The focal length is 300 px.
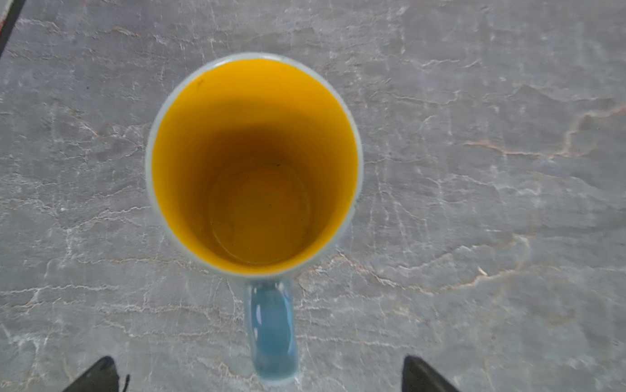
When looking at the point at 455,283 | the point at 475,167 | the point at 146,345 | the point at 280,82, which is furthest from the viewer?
the point at 475,167

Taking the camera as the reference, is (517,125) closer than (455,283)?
No

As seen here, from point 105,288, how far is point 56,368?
5.7 cm

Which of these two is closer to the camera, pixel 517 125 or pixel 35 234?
pixel 35 234

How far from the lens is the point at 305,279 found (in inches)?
8.74

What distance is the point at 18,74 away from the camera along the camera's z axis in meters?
0.22

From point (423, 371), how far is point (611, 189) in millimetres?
270

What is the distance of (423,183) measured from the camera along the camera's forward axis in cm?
25.1

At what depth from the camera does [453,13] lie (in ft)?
0.94

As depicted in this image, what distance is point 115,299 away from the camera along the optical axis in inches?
7.77

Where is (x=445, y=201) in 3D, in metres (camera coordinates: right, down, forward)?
(0.096, 0.004, 0.251)

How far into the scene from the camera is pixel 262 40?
25.5 centimetres

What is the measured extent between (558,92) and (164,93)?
32.1 cm

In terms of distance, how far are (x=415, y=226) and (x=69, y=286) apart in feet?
0.84

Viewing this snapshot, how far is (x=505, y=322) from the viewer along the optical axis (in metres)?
0.24

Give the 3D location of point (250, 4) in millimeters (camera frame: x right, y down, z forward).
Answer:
(-57, -157, 260)

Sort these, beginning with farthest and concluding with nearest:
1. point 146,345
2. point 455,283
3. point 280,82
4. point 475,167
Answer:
1. point 475,167
2. point 455,283
3. point 146,345
4. point 280,82

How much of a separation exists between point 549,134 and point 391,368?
8.30 inches

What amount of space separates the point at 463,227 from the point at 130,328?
0.825 feet

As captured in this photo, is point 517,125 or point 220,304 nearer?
point 220,304

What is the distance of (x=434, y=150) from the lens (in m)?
0.26

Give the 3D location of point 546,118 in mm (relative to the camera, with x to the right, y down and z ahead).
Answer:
(181, -58, 278)

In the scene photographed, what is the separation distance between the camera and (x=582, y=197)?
10.56 inches
